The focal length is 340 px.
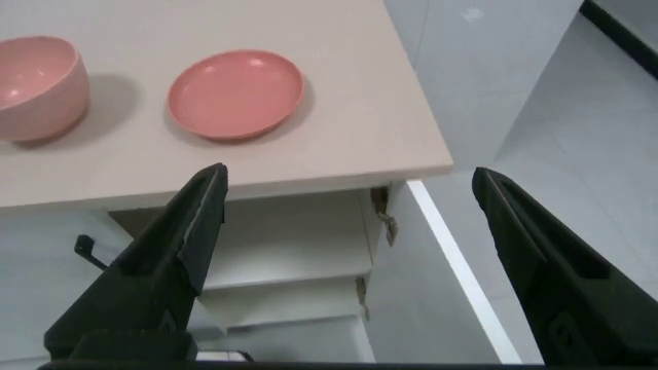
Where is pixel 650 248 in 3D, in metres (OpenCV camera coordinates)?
(1.125, 0.230, 1.157)

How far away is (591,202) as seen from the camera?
1258 millimetres

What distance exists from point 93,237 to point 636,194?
5.631ft

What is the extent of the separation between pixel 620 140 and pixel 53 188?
1890mm

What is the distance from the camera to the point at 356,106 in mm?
424

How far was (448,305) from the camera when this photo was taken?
1.181 feet

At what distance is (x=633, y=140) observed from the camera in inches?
55.92

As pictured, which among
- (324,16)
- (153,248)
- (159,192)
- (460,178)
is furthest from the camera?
(460,178)

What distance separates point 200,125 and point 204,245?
1.077 ft

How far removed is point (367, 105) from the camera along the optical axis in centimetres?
42.6

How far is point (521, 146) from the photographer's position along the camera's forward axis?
4.636ft

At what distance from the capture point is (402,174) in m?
0.384

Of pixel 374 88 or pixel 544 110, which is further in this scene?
pixel 544 110

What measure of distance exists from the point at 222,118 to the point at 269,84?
0.270 ft

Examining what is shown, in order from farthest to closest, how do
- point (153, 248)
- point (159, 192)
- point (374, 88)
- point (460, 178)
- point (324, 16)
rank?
point (460, 178)
point (324, 16)
point (374, 88)
point (159, 192)
point (153, 248)

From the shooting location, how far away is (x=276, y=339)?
0.976 m

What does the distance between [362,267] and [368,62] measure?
16.08 inches

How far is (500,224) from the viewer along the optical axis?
0.105 m

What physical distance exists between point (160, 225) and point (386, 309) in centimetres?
62.6

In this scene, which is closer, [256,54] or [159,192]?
[159,192]

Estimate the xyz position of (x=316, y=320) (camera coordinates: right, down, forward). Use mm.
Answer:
(-35, 412, 1001)

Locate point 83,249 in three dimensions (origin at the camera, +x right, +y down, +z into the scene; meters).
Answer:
(-0.323, 0.088, 0.439)

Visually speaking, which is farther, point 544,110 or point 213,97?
point 544,110
